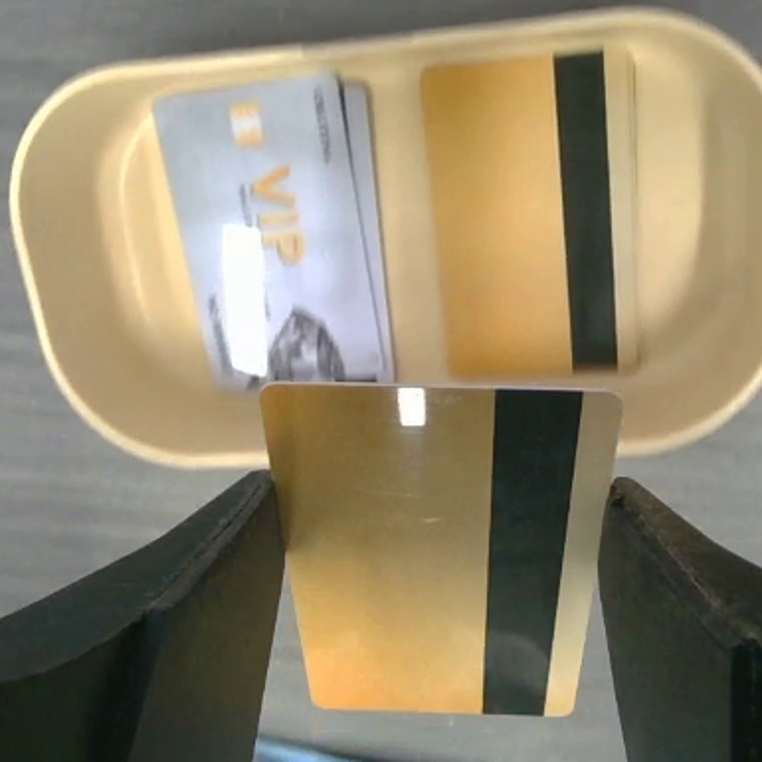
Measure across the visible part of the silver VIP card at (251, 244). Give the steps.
Actual size ≈ 5.4 cm
Opposite edges: (186, 259), (361, 220)
Size in pixels = √((361 - 186)² + (259 - 220)²) = 179 px
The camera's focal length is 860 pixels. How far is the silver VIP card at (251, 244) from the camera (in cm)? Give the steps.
Depth = focal length × actual size / size in pixels = 860 × 5.4 / 179 = 25.9 cm
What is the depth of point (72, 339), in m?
0.23
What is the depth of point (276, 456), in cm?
13.9
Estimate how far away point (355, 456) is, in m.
0.14
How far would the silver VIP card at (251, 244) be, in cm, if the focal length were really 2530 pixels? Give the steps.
Depth = focal length × actual size / size in pixels = 2530 × 5.4 / 179 = 76.3 cm
